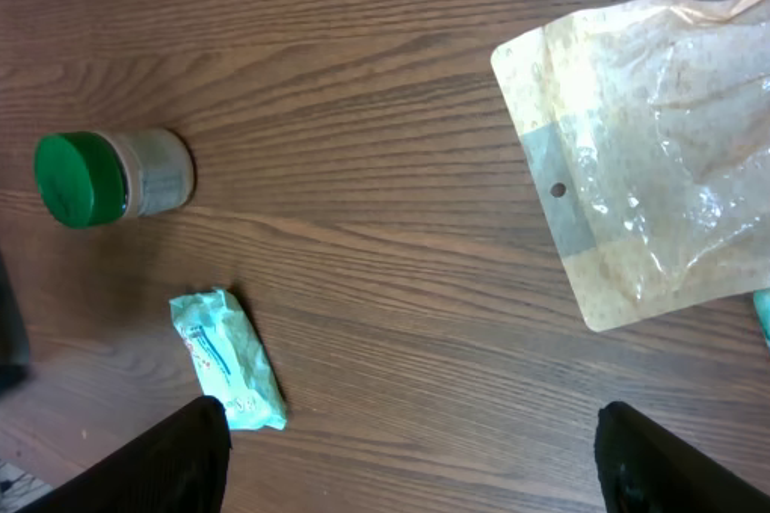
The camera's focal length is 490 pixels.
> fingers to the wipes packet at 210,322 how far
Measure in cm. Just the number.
35
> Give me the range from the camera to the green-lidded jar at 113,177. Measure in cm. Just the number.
33
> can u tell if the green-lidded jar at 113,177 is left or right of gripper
left
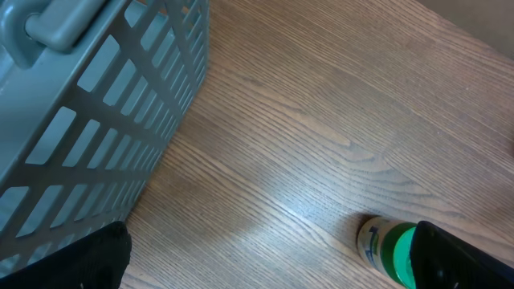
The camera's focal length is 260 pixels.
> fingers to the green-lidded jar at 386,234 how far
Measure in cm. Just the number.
24
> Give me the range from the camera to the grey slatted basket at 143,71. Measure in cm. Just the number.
15
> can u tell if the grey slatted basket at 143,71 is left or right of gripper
left
